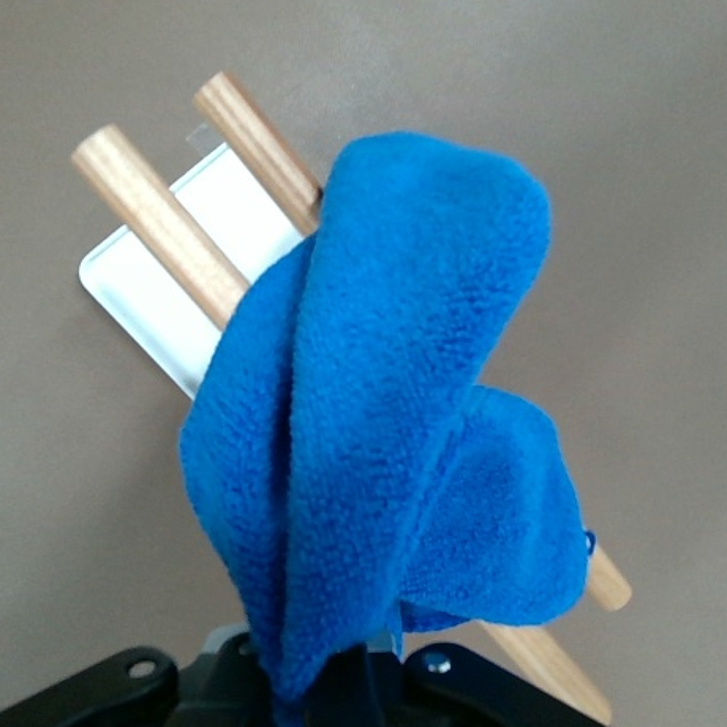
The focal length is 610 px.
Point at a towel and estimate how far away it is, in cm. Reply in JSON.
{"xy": [391, 405], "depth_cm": 10.0}
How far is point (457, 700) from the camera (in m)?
0.100
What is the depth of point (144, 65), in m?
0.278
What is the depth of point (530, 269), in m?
0.102
